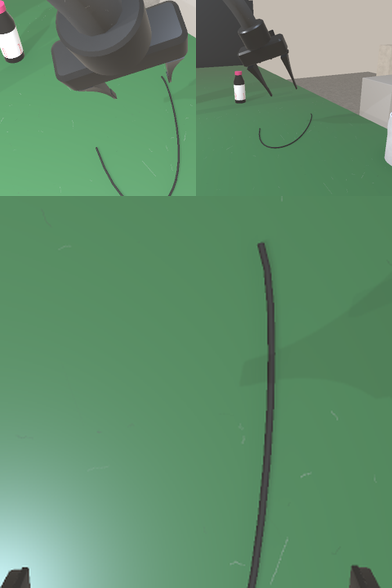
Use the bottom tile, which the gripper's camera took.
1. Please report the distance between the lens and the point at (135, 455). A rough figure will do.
28 cm
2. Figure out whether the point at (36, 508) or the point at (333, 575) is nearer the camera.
The point at (36, 508)
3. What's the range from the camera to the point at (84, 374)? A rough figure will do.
27 cm
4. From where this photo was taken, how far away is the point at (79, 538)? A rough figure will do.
27 cm
